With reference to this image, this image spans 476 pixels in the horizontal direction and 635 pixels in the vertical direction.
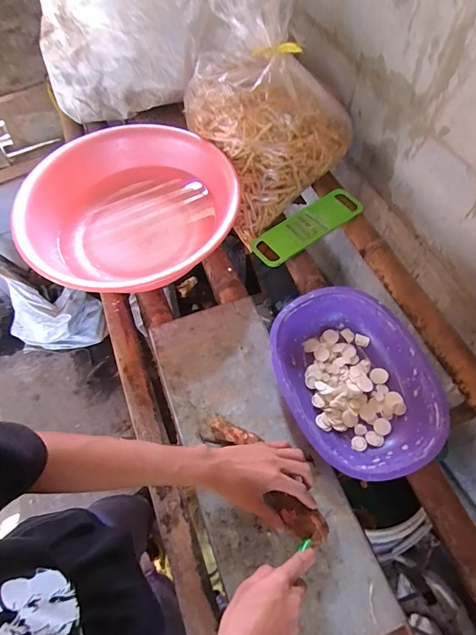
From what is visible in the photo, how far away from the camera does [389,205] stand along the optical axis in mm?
892

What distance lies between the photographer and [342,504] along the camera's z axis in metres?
0.550

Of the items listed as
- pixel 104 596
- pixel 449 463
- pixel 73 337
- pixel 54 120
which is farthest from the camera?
pixel 73 337

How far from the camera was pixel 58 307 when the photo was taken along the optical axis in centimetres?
154.2

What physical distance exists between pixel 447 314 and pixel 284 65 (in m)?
0.603

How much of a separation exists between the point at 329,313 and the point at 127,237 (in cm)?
44.0

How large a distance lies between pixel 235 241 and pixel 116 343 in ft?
1.855

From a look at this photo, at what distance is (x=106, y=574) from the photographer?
0.507 meters

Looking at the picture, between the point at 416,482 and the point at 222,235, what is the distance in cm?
49.7

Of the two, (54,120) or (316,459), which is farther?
(54,120)

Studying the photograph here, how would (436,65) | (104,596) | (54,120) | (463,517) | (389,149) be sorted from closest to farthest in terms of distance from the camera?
(104,596)
(463,517)
(436,65)
(389,149)
(54,120)

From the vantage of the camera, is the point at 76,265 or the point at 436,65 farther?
the point at 76,265

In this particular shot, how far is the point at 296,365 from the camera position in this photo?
2.191ft

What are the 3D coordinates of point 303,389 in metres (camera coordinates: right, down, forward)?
(0.111, 0.122, 0.648)

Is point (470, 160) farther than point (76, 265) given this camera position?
No

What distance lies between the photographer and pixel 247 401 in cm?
62.6

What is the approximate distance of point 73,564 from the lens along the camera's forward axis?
1.577 feet

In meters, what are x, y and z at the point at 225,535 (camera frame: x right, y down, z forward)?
(-0.017, 0.306, 0.527)

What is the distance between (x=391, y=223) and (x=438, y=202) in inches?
6.15

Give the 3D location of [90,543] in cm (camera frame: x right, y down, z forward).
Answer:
(-21.4, 32.6, 53.7)

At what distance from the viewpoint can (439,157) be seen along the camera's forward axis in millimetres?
718

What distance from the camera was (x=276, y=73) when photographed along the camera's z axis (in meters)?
0.735

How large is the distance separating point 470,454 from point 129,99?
121.9 cm
